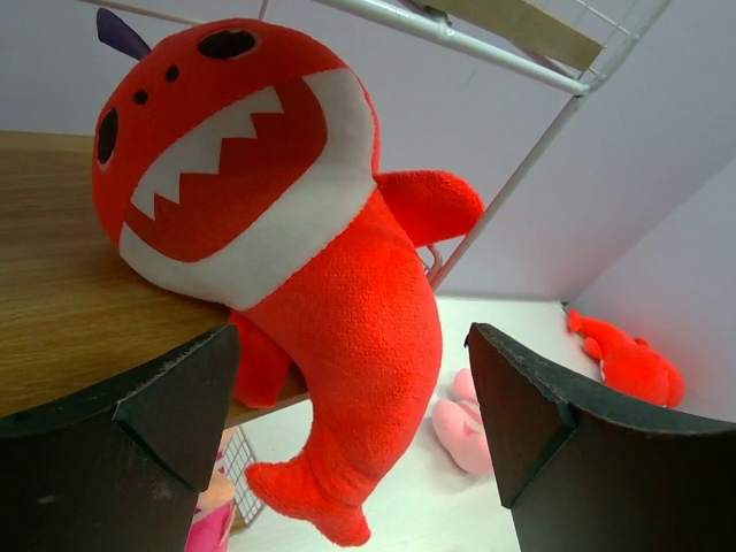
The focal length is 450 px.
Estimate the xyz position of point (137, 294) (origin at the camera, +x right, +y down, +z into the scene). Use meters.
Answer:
(-0.101, 0.005, 0.193)

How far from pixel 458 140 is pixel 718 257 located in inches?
20.58

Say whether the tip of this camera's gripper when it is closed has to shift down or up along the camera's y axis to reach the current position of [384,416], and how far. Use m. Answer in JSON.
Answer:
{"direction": "down", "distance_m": 0.034}

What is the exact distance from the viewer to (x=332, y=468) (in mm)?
174

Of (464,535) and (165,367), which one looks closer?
(165,367)

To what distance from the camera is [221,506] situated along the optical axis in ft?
0.970

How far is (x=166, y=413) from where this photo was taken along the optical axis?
98 millimetres

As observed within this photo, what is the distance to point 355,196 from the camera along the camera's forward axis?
6.25 inches

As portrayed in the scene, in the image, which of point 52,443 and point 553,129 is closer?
point 52,443

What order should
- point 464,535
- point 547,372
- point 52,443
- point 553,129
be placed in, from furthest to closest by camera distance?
1. point 464,535
2. point 553,129
3. point 547,372
4. point 52,443

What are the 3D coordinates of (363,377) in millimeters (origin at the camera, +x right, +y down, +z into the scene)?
(-3, 35, 167)

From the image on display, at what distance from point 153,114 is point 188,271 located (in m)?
0.057

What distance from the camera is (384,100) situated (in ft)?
1.440

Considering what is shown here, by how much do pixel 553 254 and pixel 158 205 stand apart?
71.6 centimetres

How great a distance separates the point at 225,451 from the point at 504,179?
453 millimetres

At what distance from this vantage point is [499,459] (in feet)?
0.389

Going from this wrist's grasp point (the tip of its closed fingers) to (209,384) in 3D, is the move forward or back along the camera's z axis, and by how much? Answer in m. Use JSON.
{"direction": "back", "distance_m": 0.025}

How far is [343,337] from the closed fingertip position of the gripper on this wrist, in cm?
1.4

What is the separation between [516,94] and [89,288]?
45.5cm

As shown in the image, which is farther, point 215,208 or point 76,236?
point 76,236

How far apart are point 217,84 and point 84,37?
0.261m

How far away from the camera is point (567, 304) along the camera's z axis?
92.4 cm

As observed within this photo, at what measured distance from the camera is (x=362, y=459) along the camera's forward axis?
0.172 meters

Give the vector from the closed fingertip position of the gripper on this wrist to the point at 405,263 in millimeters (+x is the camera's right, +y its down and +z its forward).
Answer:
(18, -23, 16)

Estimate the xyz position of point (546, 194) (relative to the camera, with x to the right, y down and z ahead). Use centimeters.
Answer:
(24.8, -12.4, 63.3)

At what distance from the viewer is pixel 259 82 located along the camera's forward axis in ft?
0.496

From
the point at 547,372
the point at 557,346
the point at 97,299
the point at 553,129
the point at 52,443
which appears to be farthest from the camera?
the point at 557,346
